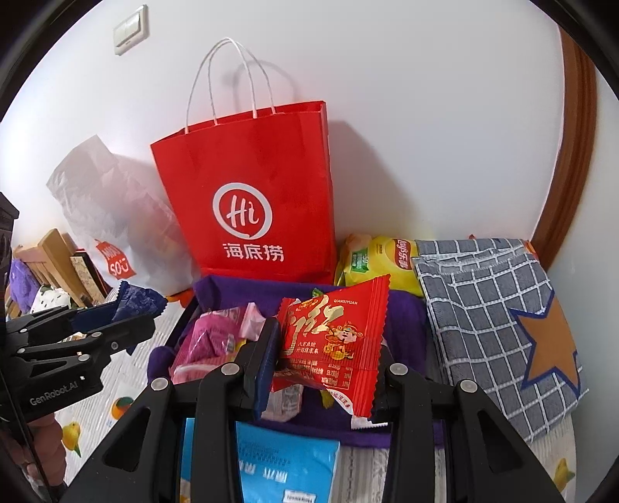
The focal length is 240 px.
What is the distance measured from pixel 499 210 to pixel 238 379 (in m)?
0.491

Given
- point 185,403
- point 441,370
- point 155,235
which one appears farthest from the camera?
point 155,235

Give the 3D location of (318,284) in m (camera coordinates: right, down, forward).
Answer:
(0.006, 0.030, 0.347)

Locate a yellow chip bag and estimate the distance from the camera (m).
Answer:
[382,259], 0.364 m

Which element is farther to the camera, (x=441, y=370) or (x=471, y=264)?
(x=471, y=264)

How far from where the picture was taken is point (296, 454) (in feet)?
0.512

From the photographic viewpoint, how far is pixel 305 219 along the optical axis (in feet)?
0.928

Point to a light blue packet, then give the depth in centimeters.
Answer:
(279, 464), 14.8 centimeters

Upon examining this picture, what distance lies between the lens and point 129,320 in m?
0.118

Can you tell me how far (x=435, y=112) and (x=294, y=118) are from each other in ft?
0.735

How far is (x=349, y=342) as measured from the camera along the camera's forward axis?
0.084 m

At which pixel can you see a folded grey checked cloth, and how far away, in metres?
[495, 309], 0.279 metres

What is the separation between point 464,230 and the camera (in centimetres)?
38.9

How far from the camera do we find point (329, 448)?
161mm

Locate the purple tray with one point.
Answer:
(406, 313)

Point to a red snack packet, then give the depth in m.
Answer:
(336,341), 0.087 m

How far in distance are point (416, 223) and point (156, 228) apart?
0.451 m

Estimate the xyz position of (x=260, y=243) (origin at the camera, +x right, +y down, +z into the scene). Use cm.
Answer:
(-7.4, -2.7, 32.0)

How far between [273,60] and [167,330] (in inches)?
17.68

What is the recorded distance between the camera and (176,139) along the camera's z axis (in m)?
0.224

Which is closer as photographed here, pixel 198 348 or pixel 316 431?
pixel 316 431

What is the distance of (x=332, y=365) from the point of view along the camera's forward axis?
0.082m
